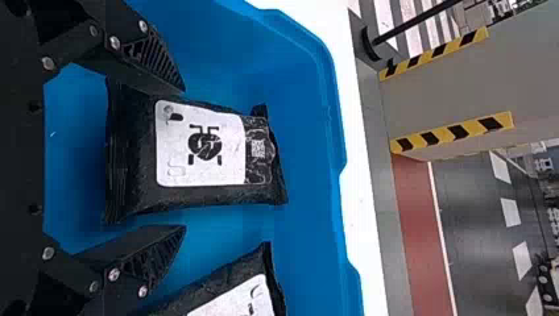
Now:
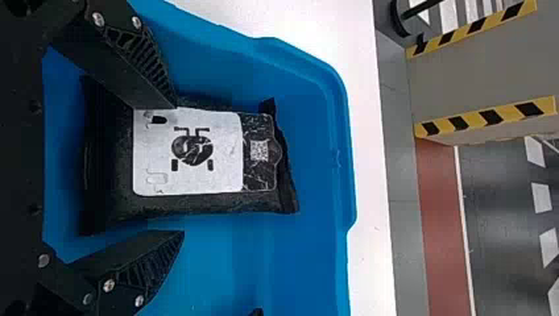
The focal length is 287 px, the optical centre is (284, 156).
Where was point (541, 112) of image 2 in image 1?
[501, 126]
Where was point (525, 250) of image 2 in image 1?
[500, 263]
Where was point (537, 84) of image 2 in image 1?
[495, 101]
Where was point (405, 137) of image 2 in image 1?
[383, 153]
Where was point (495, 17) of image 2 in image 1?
[454, 43]
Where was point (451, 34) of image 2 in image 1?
[417, 58]
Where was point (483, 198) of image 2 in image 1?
[457, 212]
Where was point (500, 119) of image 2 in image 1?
[466, 133]
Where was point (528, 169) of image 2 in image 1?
[496, 185]
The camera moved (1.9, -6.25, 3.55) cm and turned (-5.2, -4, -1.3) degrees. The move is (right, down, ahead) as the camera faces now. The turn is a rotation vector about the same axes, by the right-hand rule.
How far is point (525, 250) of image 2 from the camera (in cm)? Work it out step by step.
Match in image 1: (500, 263)
Lens distortion: small
Corrected for the turn = (500, 263) rotated by (5.2, 4, 1.3) degrees = (523, 244)
Shift in y = 244 - 250 = -6 px, too small to triangulate
Estimated depth ≈ 420.8 cm
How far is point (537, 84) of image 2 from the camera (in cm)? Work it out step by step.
Match in image 1: (495, 101)
Lens distortion: small
Corrected for the turn = (495, 101) rotated by (5.2, 4, 1.3) degrees = (534, 75)
Shift in y = 75 - 84 = -9 px, too small to triangulate
Estimated depth ≈ 164.0 cm
